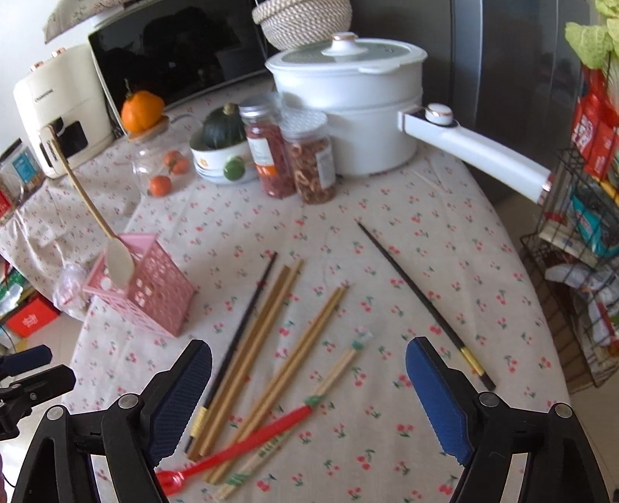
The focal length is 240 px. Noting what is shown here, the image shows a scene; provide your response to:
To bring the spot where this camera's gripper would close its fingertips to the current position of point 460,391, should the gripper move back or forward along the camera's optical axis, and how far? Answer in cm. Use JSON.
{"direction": "back", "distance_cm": 5.5}

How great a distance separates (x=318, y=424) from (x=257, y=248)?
0.733 ft

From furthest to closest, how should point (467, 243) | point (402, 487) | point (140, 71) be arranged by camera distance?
point (140, 71)
point (467, 243)
point (402, 487)

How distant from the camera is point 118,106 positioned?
421mm

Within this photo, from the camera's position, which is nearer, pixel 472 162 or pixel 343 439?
pixel 343 439

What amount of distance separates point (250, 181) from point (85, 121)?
45.5 centimetres

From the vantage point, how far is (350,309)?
0.946ft

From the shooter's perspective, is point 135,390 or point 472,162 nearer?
point 135,390

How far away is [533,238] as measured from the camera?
399 mm

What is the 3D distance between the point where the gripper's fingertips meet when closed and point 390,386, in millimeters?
144

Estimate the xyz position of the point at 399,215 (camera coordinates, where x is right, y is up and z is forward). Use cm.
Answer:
(11.6, 5.9, 36.0)

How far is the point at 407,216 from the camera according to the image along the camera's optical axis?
1.170ft

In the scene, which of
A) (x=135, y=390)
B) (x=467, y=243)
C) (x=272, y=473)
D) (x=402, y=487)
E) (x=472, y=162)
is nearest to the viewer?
(x=402, y=487)

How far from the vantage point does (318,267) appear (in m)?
0.328

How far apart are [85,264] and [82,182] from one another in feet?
0.686

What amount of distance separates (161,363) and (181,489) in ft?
0.471

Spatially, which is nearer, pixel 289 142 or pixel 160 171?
pixel 289 142

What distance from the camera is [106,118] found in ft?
1.610

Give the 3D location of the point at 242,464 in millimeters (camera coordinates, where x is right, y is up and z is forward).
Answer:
(-60, -179, 198)

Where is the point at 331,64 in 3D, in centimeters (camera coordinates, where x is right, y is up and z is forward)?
(2.4, 23.3, 28.2)

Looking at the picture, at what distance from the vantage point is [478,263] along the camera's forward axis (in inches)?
11.58

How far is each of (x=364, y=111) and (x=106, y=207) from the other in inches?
24.57

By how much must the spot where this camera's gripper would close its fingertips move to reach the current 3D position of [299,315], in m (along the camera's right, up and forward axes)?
(-0.013, -0.021, 0.163)

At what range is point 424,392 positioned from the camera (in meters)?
0.092

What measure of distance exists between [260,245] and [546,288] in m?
0.468

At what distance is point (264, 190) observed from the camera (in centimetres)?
42.6

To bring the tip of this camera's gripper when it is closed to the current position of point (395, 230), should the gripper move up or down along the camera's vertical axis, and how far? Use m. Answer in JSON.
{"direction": "up", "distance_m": 0.074}
